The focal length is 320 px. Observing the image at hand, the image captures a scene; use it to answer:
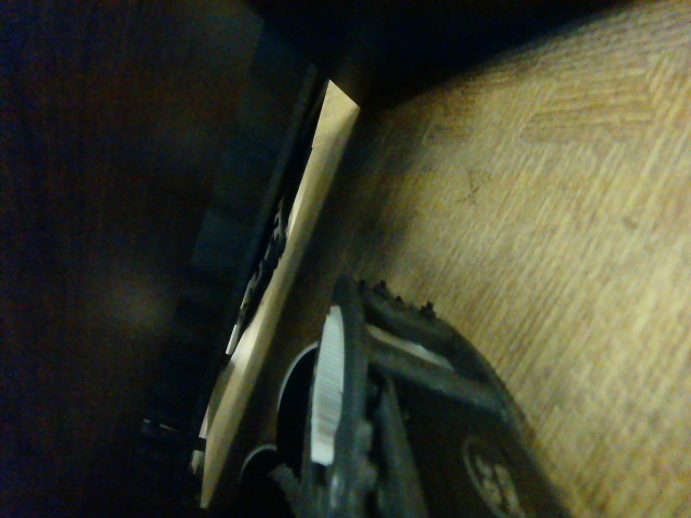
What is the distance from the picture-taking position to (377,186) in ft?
0.566

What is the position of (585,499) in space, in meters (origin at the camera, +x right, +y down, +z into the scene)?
(0.041, 0.043, 0.050)

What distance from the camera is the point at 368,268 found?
15.0 centimetres

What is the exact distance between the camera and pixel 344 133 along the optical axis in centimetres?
28.7

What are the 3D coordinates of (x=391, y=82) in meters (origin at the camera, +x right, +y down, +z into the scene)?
(0.040, -0.087, 0.199)

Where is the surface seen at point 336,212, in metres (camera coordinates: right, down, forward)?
(0.008, -0.010, 0.232)

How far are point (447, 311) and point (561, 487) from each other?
0.043 meters

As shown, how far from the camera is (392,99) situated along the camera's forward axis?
0.657 ft

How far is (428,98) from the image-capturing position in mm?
153

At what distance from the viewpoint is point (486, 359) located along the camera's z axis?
0.247ft

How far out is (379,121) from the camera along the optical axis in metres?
0.208

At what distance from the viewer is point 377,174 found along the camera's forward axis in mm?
181

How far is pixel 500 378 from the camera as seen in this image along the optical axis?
7.1 cm
